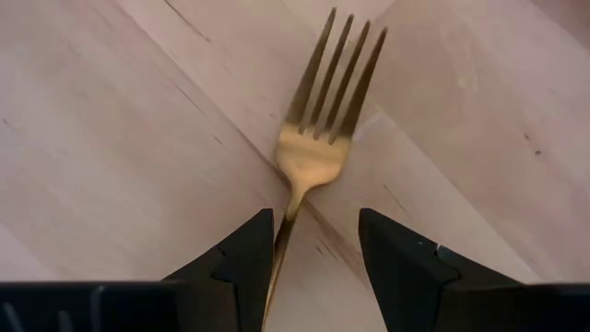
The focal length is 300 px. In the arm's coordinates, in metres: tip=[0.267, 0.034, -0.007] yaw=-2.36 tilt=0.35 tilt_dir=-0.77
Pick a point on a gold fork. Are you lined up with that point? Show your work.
Gold fork: pixel (318, 138)
Spot straight below the gripper: (320, 216)
Error right in the image ≈ -0.002 m
Error up in the image ≈ 0.028 m
Image right, in the arm's axes = (cos(yaw), sin(yaw)) = (cos(-2.36), sin(-2.36)) = (-0.710, -0.704)
Image up, in the arm's axes = (-sin(yaw), cos(yaw)) = (0.704, -0.710)
Move = error right * image right + error up * image up = -0.002 * (-0.710, -0.704) + 0.028 * (0.704, -0.710) = (0.021, -0.018) m
Target = tip + move = (0.267, 0.034) + (0.021, -0.018) = (0.288, 0.016) m
Distance to move = sqrt(0.021^2 + (-0.018)^2) = 0.028 m
Lined up (within 0.02 m)? 0.028 >= 0.02, so no
